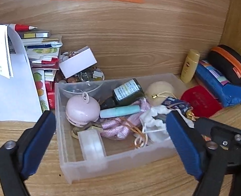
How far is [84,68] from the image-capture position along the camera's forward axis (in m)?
0.304

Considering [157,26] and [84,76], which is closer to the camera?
[84,76]

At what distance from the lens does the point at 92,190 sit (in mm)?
215

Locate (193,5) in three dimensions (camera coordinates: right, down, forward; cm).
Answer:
(20.8, -24.2, 34.8)

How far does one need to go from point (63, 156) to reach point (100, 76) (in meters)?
0.202

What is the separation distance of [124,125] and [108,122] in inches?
1.23

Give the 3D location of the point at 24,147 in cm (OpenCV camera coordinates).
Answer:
(-5.0, 2.8, 7.1)

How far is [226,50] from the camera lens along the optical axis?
0.381m

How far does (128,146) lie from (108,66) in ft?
0.698

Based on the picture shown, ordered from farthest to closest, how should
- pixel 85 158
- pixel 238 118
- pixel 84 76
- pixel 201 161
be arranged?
pixel 238 118
pixel 84 76
pixel 85 158
pixel 201 161

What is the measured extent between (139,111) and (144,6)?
0.786 feet

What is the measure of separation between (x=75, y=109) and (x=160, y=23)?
29.4 centimetres

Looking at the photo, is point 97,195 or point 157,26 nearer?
point 97,195

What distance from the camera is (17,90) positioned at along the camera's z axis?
0.771 ft

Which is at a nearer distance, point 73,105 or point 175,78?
point 73,105

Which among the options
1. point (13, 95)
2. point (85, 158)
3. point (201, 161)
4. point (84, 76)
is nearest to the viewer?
point (201, 161)

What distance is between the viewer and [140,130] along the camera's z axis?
9.77 inches

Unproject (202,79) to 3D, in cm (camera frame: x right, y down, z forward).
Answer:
(24.0, -4.5, 42.3)

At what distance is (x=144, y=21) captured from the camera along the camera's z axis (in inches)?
13.78

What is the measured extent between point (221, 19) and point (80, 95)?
0.483 m

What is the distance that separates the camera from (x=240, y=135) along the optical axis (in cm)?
10.4

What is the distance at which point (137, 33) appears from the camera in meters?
0.366

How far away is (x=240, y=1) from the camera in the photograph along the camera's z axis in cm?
31.8
